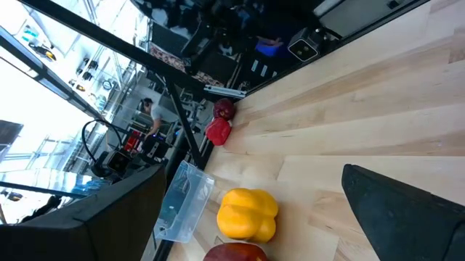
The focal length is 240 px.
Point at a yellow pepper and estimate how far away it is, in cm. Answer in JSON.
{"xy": [248, 212], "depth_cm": 30.0}
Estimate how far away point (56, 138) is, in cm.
318.0
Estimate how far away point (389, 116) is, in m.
0.245
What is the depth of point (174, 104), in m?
0.762
